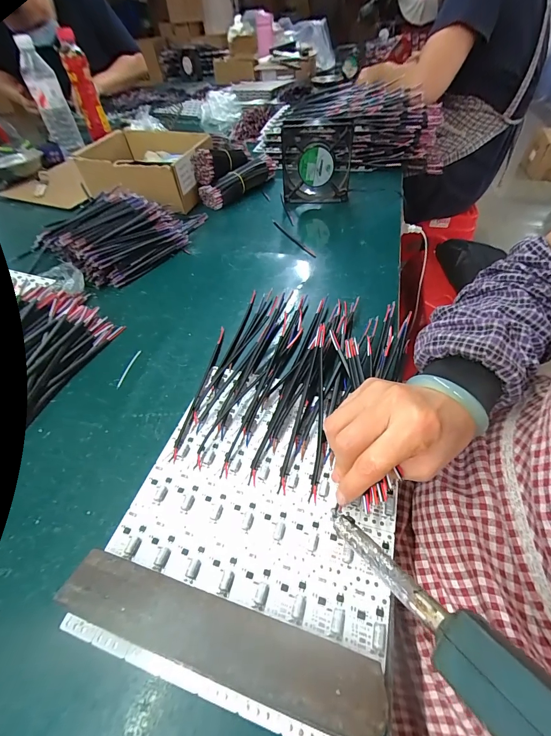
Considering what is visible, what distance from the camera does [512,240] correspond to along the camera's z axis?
2269 millimetres

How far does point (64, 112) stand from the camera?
880 millimetres

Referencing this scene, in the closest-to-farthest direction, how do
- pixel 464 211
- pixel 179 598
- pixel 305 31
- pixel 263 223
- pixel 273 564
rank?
pixel 179 598, pixel 273 564, pixel 263 223, pixel 464 211, pixel 305 31

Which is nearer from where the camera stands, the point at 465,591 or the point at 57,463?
the point at 465,591

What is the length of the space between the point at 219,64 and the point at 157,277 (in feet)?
7.411

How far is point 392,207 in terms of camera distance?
1.876 feet

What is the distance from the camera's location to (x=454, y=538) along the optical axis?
0.253 meters

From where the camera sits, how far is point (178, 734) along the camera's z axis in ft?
0.552

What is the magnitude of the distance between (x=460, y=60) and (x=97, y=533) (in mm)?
1175

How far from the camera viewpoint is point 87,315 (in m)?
0.399

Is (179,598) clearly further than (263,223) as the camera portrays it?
No

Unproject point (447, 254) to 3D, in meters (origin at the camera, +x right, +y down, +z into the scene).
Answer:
(0.438, -0.287, 0.811)

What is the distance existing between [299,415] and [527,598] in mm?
209

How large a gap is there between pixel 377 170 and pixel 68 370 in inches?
27.93

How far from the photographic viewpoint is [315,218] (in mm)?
625

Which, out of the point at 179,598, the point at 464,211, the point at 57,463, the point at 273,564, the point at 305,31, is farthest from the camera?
the point at 305,31

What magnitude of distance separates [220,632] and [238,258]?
0.463m

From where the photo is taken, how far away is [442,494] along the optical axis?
267 millimetres

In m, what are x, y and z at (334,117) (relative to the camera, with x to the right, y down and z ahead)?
(0.125, -0.534, 0.691)

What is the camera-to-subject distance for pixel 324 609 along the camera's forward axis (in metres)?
0.201

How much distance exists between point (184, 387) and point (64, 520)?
15.2 centimetres

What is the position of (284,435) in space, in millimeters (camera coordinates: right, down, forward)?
(9, 63, 288)

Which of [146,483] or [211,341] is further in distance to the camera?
[211,341]
